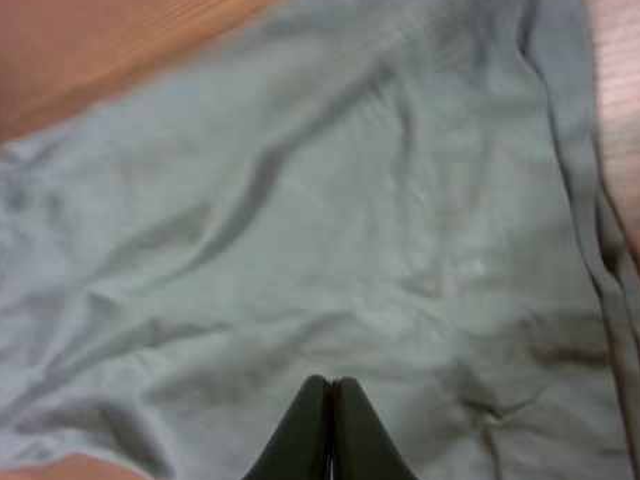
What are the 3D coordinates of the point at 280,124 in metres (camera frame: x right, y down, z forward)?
(-0.022, -0.063, 0.247)

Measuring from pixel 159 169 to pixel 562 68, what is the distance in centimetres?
23.8

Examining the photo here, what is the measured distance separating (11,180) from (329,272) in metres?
0.30

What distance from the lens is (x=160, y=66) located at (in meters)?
0.29

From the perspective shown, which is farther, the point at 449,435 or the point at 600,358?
the point at 449,435

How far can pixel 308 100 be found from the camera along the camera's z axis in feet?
0.77

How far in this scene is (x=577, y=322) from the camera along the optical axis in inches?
7.16

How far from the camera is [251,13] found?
9.71 inches

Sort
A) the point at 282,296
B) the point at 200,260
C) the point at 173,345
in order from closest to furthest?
1. the point at 282,296
2. the point at 200,260
3. the point at 173,345

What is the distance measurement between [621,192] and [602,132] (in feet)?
0.08

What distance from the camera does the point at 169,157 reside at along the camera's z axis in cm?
29.5

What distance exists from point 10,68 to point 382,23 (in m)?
0.35

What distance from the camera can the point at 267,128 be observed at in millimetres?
251

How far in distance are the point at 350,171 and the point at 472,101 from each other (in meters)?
0.07

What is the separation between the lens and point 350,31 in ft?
0.71

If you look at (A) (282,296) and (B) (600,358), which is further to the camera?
(A) (282,296)

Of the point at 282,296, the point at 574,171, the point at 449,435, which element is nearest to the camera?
the point at 574,171

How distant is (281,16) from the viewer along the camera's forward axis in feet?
0.78

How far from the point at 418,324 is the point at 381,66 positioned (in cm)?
12.4

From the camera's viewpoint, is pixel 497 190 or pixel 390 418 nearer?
pixel 497 190

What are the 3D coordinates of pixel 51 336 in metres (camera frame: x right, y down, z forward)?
(-0.219, 0.078, 0.374)

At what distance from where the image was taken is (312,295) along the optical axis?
0.823ft

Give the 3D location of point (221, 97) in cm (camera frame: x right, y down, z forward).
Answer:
(-5.8, -8.3, 26.6)
